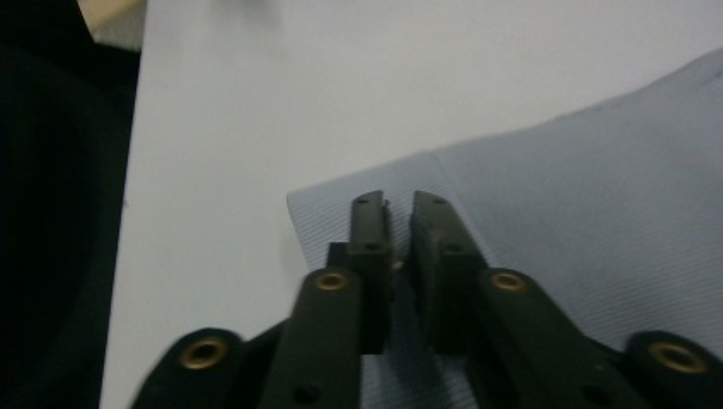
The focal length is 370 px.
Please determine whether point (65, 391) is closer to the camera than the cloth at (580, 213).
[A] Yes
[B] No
B
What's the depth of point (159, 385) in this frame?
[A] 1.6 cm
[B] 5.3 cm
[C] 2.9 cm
B
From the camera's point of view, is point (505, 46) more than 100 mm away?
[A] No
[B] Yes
B
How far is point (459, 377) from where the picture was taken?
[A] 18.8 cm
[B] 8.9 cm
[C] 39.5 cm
B
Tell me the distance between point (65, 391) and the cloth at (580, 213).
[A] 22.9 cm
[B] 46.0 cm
A
